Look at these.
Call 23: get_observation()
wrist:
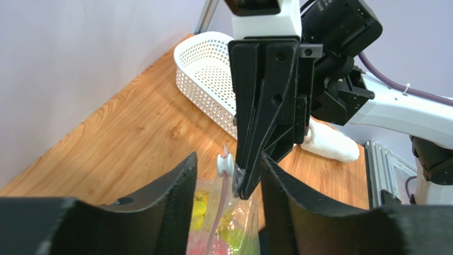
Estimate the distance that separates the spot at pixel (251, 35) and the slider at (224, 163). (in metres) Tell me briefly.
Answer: Estimated: 0.108 m.
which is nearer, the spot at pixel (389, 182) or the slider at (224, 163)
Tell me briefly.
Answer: The slider at (224, 163) is the nearer one.
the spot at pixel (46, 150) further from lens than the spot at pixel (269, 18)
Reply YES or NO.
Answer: YES.
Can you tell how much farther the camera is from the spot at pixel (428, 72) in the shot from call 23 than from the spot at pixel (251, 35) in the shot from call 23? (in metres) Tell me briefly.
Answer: That's about 0.436 m.
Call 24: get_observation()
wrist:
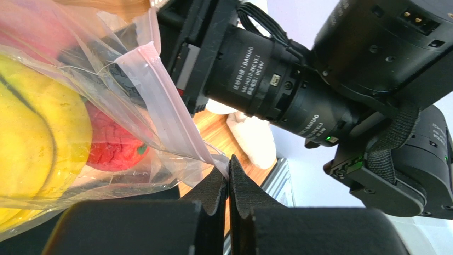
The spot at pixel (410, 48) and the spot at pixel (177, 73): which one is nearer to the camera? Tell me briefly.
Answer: Should be the spot at pixel (410, 48).
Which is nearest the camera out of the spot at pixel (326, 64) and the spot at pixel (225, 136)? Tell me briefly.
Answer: The spot at pixel (326, 64) sits closer.
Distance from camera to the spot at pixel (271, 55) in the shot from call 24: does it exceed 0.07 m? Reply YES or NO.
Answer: YES.
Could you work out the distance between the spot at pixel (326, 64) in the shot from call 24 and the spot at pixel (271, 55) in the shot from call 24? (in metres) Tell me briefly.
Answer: Close to 0.035 m.
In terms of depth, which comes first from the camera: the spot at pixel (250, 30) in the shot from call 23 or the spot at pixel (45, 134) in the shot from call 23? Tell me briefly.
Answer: The spot at pixel (250, 30) in the shot from call 23 sits closer.
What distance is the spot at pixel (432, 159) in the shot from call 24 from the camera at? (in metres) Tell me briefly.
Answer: About 0.140 m from the camera.
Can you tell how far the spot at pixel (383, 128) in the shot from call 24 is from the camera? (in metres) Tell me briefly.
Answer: Maybe 0.139 m.
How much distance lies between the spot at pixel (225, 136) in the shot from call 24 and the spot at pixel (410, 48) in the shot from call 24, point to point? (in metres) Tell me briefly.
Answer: I get 0.431 m.
